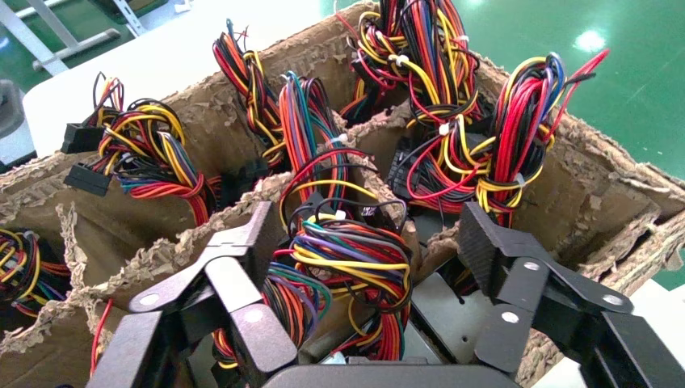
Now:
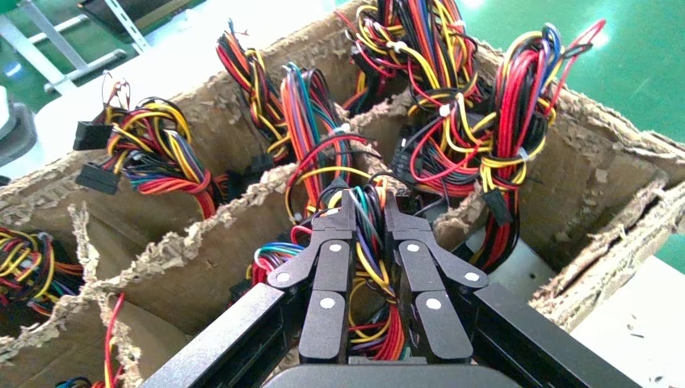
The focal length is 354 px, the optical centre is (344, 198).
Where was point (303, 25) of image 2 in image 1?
[302, 27]
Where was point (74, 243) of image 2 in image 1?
[62, 244]
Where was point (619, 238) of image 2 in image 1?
[609, 271]
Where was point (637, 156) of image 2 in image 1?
[632, 187]
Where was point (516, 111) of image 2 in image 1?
[516, 137]
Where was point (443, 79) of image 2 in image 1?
[444, 95]
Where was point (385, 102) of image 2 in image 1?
[384, 112]
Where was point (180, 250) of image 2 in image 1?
[171, 256]
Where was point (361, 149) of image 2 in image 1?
[358, 162]
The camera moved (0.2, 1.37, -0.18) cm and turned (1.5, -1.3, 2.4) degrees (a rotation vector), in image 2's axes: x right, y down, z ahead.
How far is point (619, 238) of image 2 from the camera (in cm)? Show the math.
Same point in image 1: (609, 271)
Lens distortion: small
Corrected for the turn = (609, 271) rotated by (-1.5, 1.3, -2.4) degrees = (626, 270)
Shift in y = 270 - 238 = 32 px
Pixels from centre = 270 - 198 = 72 px
Depth = (focal length * move down - pixels from centre * move ahead) / shift = (354 * 1.37 - 72 * (-0.18)) / 32 = (484.98 - (-12.96)) / 32 = 497.94 / 32 = 15.6 cm
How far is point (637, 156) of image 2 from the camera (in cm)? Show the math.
Same point in image 1: (632, 187)
Lens distortion: small
Corrected for the turn = (632, 187) rotated by (-1.5, 1.3, -2.4) degrees = (645, 184)
Shift in y = 184 - 156 = 28 px
Pixels from centre = 184 - 198 = -14 px
Depth = (focal length * move down - pixels from centre * move ahead) / shift = (354 * 1.37 - (-14) * (-0.18)) / 28 = (484.98 - 2.52) / 28 = 482.46 / 28 = 17.2 cm
